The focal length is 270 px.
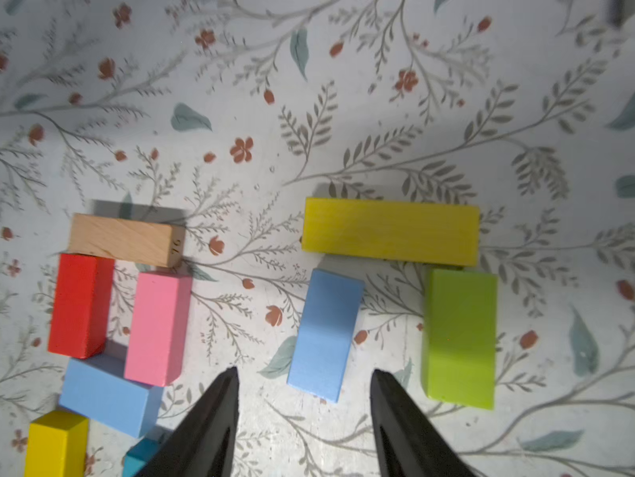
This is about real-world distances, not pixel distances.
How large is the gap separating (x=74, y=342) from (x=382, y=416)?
0.638 ft

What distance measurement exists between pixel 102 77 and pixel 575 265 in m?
0.323

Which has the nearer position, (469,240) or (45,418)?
(469,240)

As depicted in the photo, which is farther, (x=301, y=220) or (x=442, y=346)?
(x=301, y=220)

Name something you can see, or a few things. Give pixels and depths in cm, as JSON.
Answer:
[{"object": "yellow block", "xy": [390, 230], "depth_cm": 14.2}, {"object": "green block", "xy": [460, 338], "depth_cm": 13.4}, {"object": "light blue block", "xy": [327, 334], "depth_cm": 14.4}]

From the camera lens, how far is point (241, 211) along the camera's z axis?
0.170m

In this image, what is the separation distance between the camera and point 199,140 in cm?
17.7

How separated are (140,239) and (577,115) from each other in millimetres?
257

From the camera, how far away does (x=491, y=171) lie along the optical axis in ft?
0.493

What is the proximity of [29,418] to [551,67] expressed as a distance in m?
0.393

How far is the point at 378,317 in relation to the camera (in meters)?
0.155

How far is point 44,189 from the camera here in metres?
0.194

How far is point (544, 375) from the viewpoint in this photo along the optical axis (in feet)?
0.461

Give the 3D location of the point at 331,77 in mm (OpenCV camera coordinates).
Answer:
(8, -94, 167)

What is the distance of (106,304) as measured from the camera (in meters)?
0.177

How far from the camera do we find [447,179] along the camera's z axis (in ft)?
0.503

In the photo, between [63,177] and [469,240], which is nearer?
[469,240]

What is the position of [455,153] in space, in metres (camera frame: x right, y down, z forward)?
(0.078, -0.045, 0.154)
